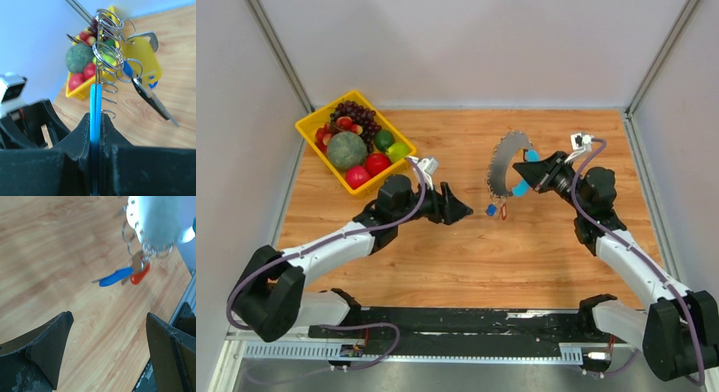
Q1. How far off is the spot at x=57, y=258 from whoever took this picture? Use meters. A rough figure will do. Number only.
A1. 0.31

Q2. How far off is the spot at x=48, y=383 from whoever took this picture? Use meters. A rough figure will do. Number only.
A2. 0.10

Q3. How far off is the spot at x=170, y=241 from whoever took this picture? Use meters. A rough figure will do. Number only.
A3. 0.17

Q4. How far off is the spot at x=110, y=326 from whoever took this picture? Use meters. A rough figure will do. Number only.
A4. 0.35

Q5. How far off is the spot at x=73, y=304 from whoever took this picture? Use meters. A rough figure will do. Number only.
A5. 0.31

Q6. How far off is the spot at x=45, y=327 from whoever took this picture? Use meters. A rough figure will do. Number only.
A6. 0.11

